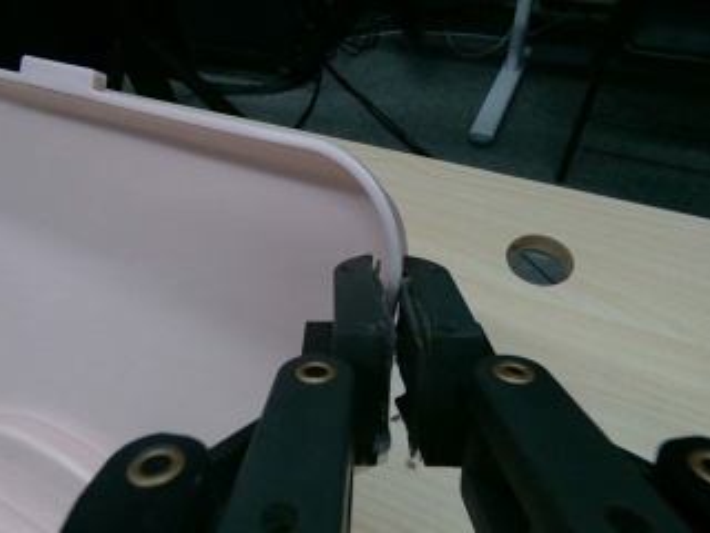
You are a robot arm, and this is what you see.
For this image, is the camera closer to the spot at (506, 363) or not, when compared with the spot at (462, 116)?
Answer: yes
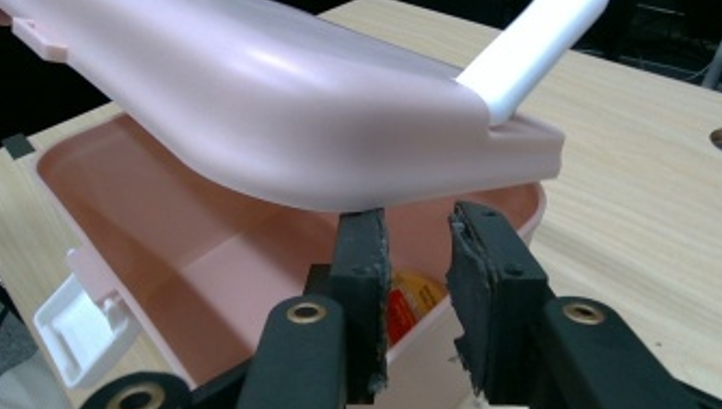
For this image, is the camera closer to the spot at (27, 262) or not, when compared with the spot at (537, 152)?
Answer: no
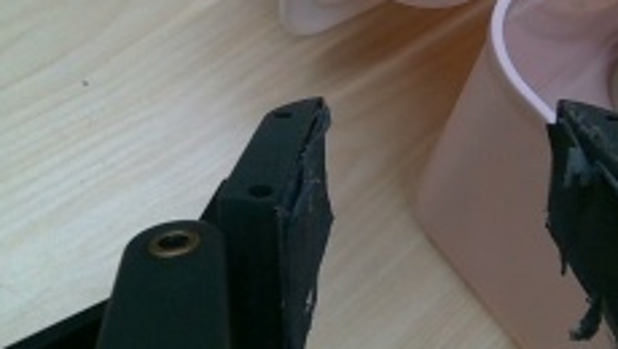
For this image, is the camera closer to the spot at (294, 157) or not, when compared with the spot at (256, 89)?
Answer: yes
